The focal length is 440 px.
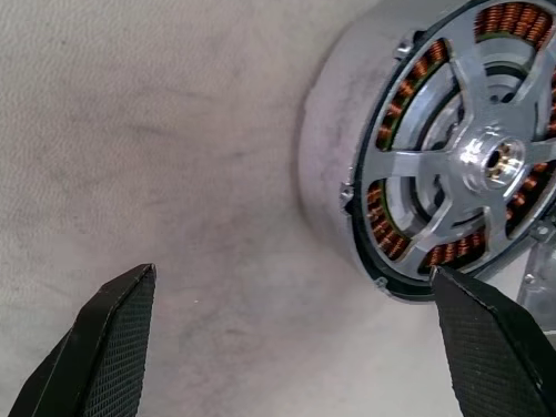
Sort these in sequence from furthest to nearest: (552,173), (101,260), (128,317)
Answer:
1. (552,173)
2. (101,260)
3. (128,317)

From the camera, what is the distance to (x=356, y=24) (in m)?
0.124

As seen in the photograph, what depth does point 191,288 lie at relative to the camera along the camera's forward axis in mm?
131

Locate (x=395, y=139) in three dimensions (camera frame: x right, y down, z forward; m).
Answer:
(0.032, -0.019, 0.122)

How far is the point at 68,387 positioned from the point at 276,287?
92mm

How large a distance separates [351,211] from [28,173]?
0.082 m

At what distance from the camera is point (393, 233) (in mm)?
134

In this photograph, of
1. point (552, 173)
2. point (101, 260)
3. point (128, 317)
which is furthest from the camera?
point (552, 173)

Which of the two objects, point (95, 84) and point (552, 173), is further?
point (552, 173)

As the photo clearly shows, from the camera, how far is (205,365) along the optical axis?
14.7 cm

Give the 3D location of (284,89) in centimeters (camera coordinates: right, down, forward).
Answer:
(0.2, -3.3, 12.2)

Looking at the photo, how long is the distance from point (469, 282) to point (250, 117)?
68mm

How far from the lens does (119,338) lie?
0.076 metres

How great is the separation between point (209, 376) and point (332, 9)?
0.123m

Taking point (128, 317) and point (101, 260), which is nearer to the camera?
point (128, 317)

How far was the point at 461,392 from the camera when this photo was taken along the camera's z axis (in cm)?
9.3

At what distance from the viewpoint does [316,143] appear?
124 millimetres

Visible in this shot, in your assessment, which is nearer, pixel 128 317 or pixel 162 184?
pixel 128 317

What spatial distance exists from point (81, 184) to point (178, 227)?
2.9 cm

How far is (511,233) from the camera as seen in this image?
160mm

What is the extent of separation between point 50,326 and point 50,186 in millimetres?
37

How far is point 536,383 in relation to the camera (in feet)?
0.222

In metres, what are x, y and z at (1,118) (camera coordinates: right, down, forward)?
(-0.059, -0.020, 0.089)
